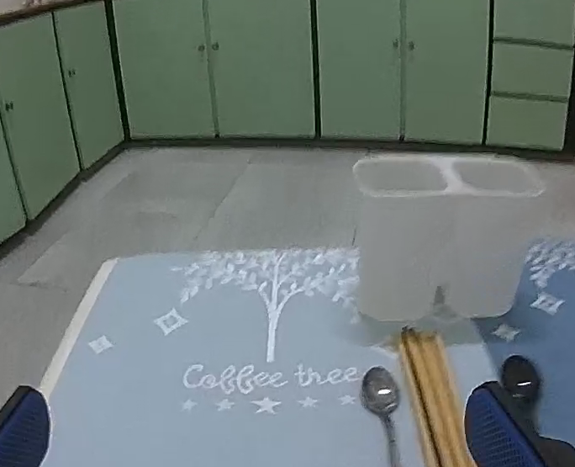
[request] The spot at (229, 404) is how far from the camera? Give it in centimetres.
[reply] 35.8 cm
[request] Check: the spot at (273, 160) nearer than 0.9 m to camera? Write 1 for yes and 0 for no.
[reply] 0
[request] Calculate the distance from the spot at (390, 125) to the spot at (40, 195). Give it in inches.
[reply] 57.5 in
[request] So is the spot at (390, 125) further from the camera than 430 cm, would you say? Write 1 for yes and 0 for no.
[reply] 0
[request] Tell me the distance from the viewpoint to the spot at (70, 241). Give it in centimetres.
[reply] 164.8 cm
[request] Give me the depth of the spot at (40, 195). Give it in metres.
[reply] 1.750 m
